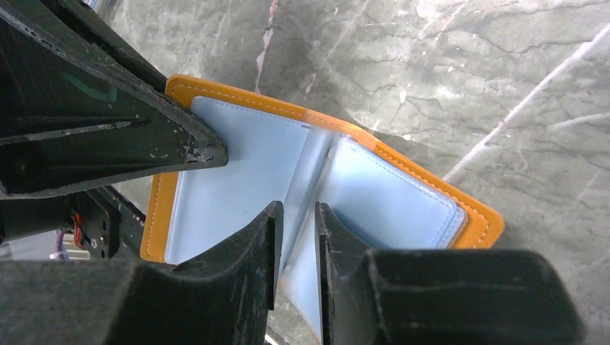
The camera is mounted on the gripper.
The spot at pixel (16,275) lies at roughly 33mm from the camera.
The spot at pixel (298,134) lies at roughly 146mm from the camera.
The spot at pixel (483,150) lies at roughly 121mm from the camera.
The spot at pixel (413,214) lies at roughly 130mm from the camera.
The spot at pixel (57,116) lies at roughly 113mm from the camera.
The spot at pixel (139,238) lies at roughly 283mm from the camera.
As far as I can tell, the spot at pixel (97,215) is 305mm from the camera.
The real-world distance between the spot at pixel (413,214) and the spot at pixel (16,275) is approximately 123mm.
